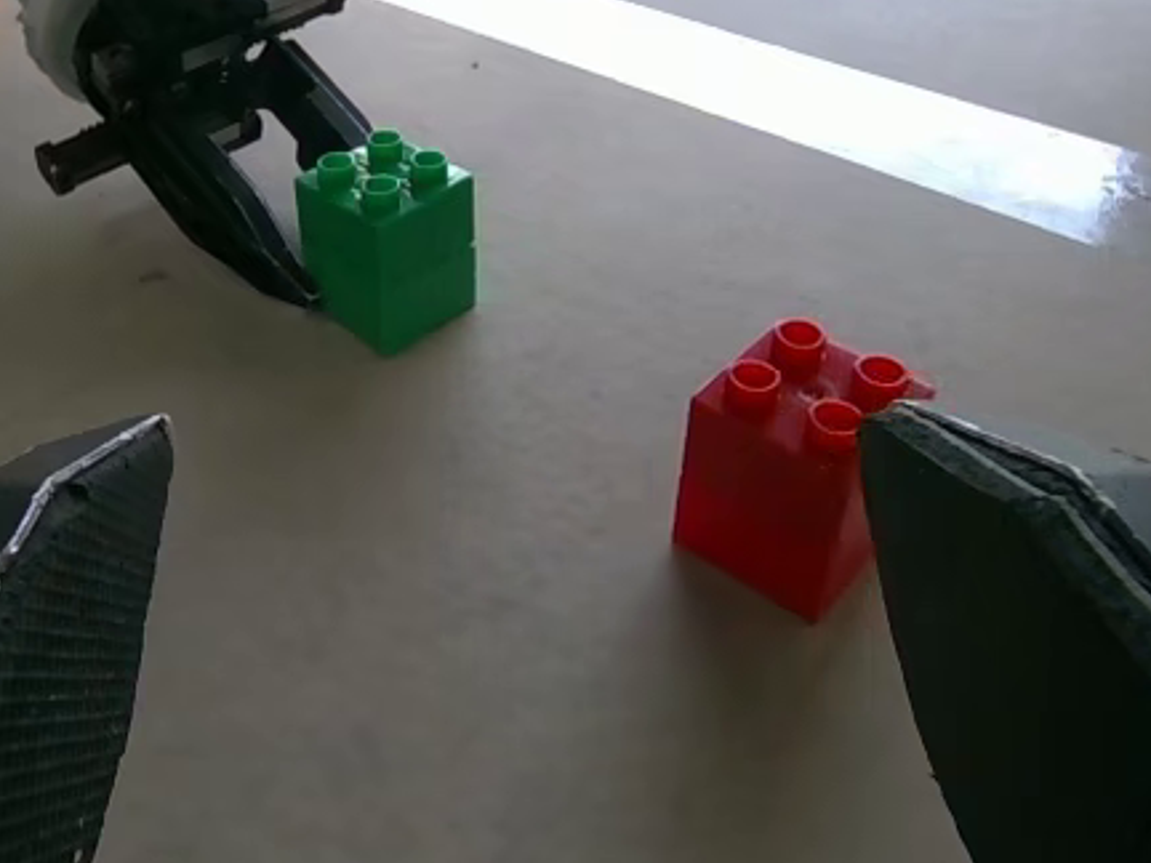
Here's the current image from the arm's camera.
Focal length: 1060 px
Question: Tell me the distance from the viewpoint to the red cube at (768, 502).
Answer: 18.0 cm

Question: Measured side to side, is the green cube at (382, 209) larger than 2 cm?
Answer: yes

Question: Camera distance of the green cube at (382, 209)?
Answer: 23.0 cm

